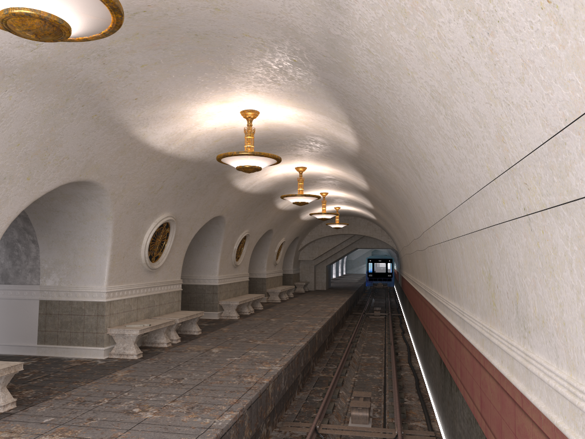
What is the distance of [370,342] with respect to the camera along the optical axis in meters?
17.7

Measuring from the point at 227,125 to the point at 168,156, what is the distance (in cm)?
118

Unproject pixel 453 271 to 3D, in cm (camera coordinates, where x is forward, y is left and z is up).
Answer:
(575, -183, -59)

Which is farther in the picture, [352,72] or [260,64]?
[260,64]

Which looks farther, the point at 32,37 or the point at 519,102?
the point at 32,37

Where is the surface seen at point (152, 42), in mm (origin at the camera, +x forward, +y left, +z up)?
(5306, 1469, 1852)

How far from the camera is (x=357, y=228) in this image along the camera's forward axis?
26557 mm

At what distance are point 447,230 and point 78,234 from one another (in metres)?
6.34

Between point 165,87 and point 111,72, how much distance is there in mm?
879

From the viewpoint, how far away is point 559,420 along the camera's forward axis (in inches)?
91.4

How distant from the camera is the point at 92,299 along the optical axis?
29.0ft

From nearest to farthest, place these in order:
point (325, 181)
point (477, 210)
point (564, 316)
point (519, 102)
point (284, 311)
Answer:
point (519, 102), point (564, 316), point (477, 210), point (325, 181), point (284, 311)

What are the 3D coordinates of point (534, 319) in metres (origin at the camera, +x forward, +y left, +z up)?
(2.69, -1.28, -0.53)

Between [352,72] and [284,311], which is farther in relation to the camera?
[284,311]

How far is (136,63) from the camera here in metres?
5.70

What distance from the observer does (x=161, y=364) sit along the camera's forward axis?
8.24 metres

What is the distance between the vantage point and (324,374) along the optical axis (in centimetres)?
1224

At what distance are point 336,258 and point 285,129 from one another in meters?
20.8

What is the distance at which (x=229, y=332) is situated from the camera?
1196 centimetres

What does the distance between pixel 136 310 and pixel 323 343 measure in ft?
21.5

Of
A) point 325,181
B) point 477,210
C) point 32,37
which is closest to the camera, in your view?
point 32,37

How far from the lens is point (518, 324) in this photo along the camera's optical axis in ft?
9.98

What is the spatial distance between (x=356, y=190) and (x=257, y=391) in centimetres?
910
